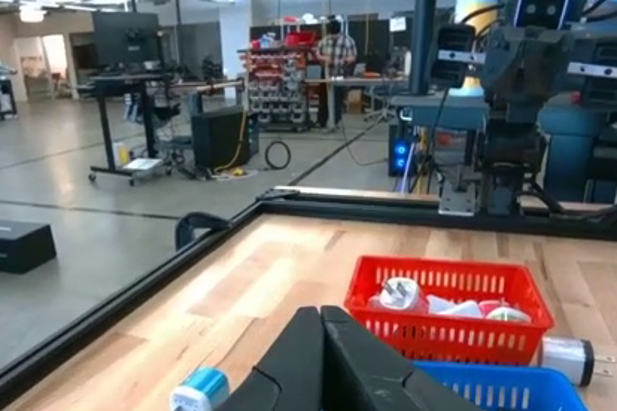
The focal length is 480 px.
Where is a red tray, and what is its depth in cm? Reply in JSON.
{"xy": [438, 338], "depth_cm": 36.4}
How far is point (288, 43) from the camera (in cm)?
500.6
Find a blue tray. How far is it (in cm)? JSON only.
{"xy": [528, 390], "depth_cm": 29.5}
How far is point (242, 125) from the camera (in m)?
4.436
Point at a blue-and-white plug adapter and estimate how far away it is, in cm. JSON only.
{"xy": [197, 398], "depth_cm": 33.1}
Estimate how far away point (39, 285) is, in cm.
252.2
